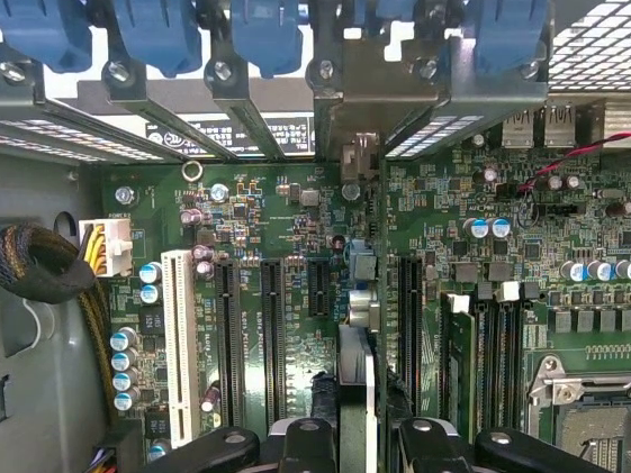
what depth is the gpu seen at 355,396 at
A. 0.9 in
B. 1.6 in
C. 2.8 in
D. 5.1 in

D

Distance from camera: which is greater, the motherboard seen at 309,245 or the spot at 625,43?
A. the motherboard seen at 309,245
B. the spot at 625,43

A

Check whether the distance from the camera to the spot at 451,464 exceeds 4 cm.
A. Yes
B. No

A

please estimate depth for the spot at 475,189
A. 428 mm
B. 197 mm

B

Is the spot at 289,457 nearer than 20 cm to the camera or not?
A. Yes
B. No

A

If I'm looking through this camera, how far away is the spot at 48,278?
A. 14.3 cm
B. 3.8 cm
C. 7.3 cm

A

